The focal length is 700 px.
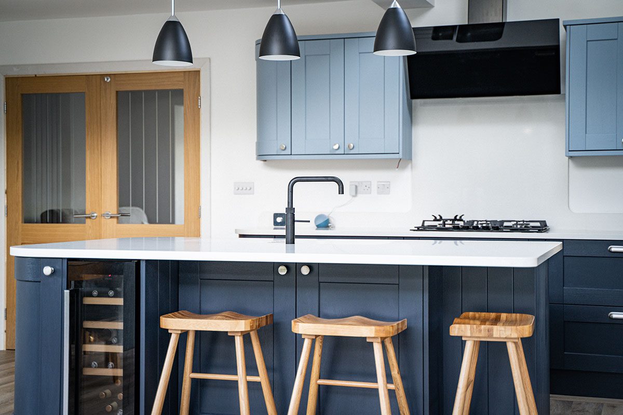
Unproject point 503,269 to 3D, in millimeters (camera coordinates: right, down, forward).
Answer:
(707, 228, 2592)

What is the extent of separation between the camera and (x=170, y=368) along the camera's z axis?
256 centimetres

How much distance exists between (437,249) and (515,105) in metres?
2.26

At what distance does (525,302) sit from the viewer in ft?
8.42

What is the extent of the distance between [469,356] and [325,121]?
2398 mm

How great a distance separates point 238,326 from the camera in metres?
2.47

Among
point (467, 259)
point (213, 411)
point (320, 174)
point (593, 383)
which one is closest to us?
point (467, 259)

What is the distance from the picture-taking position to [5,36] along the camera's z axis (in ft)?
17.3

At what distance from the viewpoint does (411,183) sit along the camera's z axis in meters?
4.66

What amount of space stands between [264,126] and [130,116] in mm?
1204

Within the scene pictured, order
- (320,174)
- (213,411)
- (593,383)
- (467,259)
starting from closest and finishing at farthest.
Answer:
1. (467,259)
2. (213,411)
3. (593,383)
4. (320,174)

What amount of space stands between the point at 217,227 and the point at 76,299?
2.39 metres

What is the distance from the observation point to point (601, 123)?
3.98 metres

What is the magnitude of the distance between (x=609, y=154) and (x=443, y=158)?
40.6 inches

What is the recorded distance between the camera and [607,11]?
4.29m

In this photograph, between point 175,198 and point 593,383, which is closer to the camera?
point 593,383

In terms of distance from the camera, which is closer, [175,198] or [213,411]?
[213,411]

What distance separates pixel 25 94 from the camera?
5.31 m

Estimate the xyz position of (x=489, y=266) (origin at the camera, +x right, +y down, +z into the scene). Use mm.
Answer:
(613, 204, 2422)

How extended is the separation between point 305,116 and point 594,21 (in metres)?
1.78

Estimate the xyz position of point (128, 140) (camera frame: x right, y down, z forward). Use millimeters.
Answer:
(-1348, -491, 5191)

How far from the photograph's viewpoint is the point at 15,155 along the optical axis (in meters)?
5.30

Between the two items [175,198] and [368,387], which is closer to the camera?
[368,387]
